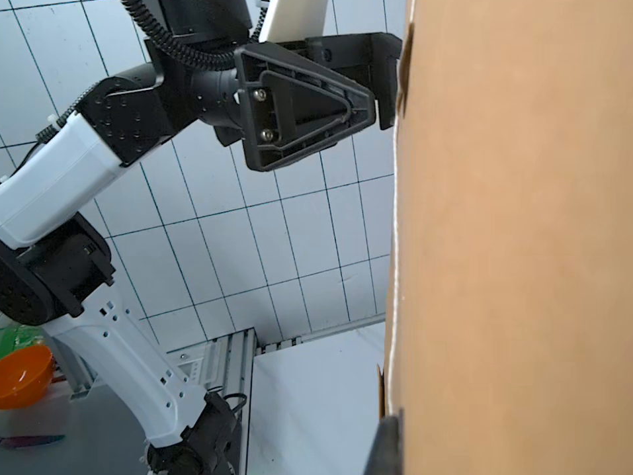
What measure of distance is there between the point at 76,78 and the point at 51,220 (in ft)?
1.039

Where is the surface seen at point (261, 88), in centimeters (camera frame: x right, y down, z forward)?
(-2.9, -7.9, 25.5)

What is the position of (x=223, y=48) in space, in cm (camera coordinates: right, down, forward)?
(-6.4, -12.9, 33.1)

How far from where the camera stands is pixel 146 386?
58.1 cm

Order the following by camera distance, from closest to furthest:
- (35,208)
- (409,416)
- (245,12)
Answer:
(409,416) < (245,12) < (35,208)

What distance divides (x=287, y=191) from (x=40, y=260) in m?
0.401

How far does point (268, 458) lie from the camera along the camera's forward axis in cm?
73.0

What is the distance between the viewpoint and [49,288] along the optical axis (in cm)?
49.9

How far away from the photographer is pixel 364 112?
0.266m

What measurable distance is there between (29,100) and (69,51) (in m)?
0.089

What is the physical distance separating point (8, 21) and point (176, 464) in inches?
22.91

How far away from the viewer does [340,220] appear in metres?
0.863

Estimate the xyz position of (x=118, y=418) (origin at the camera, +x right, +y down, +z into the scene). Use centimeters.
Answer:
(-31.6, 27.6, 86.5)

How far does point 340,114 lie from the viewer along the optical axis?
0.268m

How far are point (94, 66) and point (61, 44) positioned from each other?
1.74 inches

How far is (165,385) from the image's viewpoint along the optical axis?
1.940 feet

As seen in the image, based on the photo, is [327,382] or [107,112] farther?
[327,382]

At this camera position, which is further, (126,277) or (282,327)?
(282,327)

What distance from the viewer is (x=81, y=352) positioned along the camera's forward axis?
555 millimetres

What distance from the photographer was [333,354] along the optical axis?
2.844ft

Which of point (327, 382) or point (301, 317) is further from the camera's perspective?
point (301, 317)

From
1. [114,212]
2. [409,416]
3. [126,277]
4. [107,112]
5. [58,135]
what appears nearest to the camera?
[409,416]

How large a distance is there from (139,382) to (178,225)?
314mm
